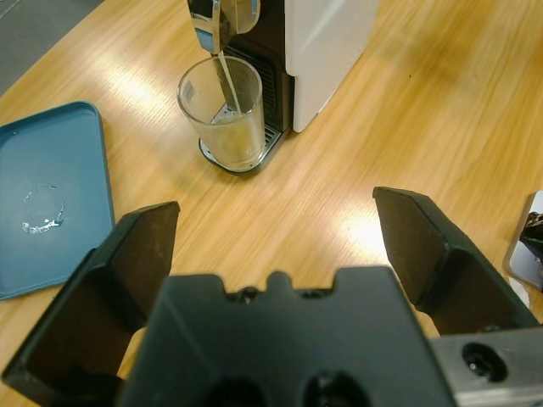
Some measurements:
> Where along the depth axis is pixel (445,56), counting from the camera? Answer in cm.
35 centimetres
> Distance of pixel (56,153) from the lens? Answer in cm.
33 centimetres
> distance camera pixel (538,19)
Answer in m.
0.37 metres
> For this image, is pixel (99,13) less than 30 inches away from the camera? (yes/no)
yes
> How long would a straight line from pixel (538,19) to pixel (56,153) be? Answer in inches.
30 inches
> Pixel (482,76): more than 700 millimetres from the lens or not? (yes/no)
no
